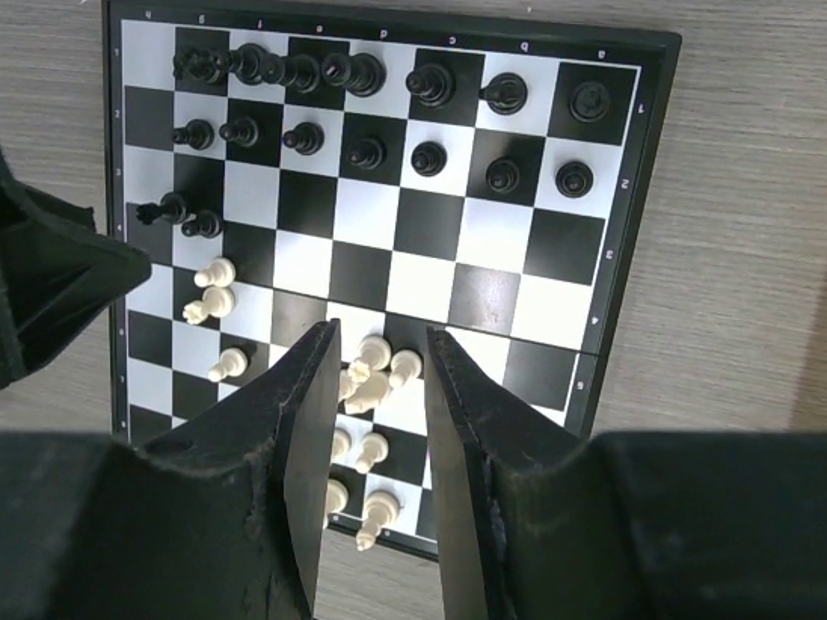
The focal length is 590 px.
Does the end effector need a leftward or rightward shift to align with the black pawn near x=305, y=138?
(a) right (b) left
(b)
For this frame, decide whether the end effector is aligned with the board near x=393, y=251 to within 1 inch.
(a) No (b) Yes
(a)
Give me the depth of the board.
(a) 11.4 inches (b) 17.9 inches (c) 7.3 inches
(a)
How far does the arm still need to advance before the fingertips are even with the white pawn near x=382, y=510?
(a) 0.5 inches (b) 0.9 inches
(b)
